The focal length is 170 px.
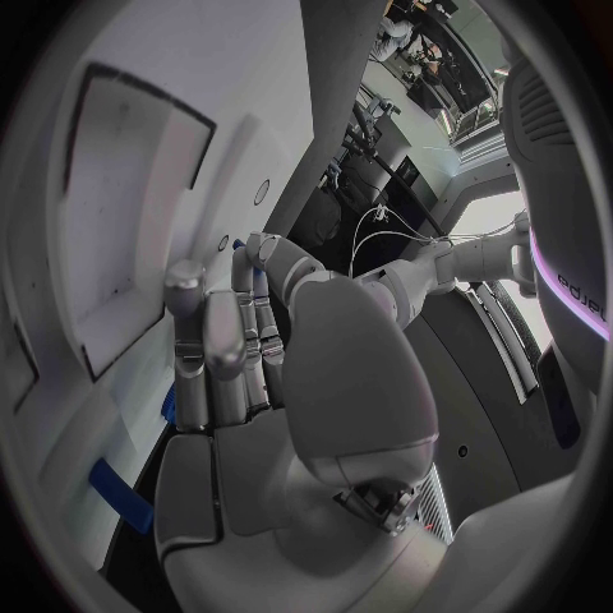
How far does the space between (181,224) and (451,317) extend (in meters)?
2.300

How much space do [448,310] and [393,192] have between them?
1.698 m

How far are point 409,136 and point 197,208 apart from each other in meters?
3.413

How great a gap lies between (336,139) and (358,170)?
48.07 inches

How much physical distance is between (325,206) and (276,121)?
4.396ft

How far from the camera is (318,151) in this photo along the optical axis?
0.914 feet

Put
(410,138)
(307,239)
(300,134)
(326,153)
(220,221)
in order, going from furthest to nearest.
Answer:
(410,138) → (307,239) → (326,153) → (300,134) → (220,221)

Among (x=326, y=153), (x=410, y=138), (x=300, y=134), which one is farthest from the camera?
(x=410, y=138)

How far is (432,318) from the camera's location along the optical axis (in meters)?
1.729

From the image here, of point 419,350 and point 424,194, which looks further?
point 424,194

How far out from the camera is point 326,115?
18.4 cm

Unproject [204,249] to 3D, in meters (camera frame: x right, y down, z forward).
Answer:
(-0.061, -0.028, 0.096)

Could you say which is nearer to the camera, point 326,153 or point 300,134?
point 300,134

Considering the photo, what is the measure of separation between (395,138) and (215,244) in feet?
5.616

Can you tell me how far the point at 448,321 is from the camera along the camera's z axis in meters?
1.542

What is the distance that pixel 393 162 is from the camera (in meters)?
1.191

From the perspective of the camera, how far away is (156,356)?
0.320ft

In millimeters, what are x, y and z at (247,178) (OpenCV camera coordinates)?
(-37, -68, 99)

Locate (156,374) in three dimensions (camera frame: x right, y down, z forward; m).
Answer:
(-0.120, 0.046, 0.107)

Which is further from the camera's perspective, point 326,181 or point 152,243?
point 326,181

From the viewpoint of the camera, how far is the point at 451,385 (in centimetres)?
122.7

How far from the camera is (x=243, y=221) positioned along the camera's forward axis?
135mm

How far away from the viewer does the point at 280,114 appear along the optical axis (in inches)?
3.38
